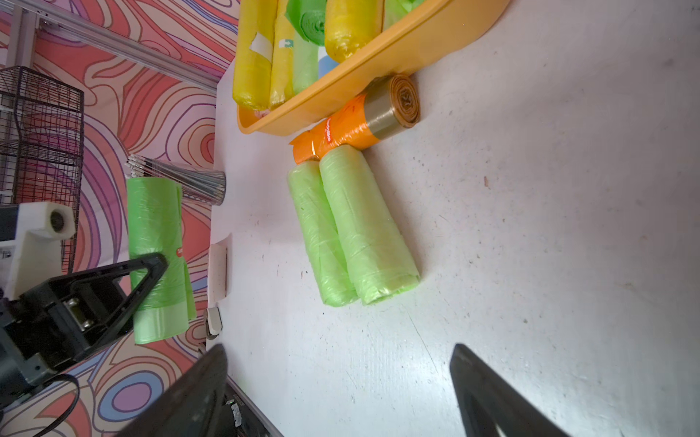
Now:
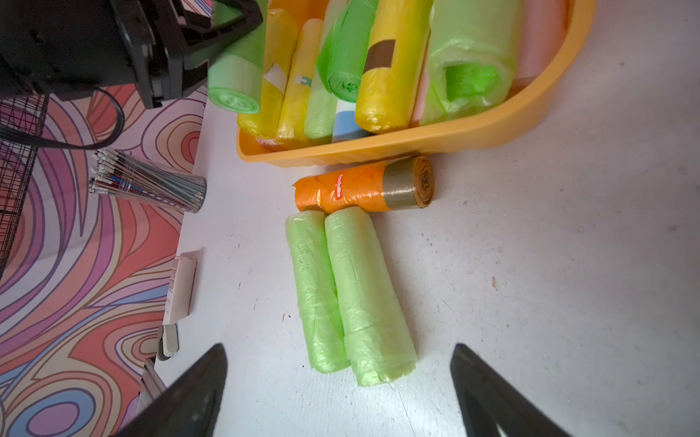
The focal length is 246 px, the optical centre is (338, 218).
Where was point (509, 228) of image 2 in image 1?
[495, 123]
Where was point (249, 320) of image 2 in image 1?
[275, 286]
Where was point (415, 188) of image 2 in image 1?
[394, 107]
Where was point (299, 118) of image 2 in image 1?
[287, 80]
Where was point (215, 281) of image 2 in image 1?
[243, 260]
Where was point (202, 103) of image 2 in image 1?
[213, 105]
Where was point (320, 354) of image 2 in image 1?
[328, 286]
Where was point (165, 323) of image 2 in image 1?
[209, 307]
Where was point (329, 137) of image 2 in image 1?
hidden
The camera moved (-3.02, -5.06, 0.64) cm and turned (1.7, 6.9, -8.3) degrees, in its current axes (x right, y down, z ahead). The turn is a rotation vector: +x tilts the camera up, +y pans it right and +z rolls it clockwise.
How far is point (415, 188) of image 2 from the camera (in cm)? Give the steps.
Match in image 1: (394, 107)
Lens distortion: small, but non-square pixels can throw off triangulation
Estimated depth: about 19.9 cm
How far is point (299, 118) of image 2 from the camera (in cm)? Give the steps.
Match in image 1: (287, 80)
Lens distortion: small, but non-square pixels can throw off triangulation
Estimated depth: about 30.2 cm
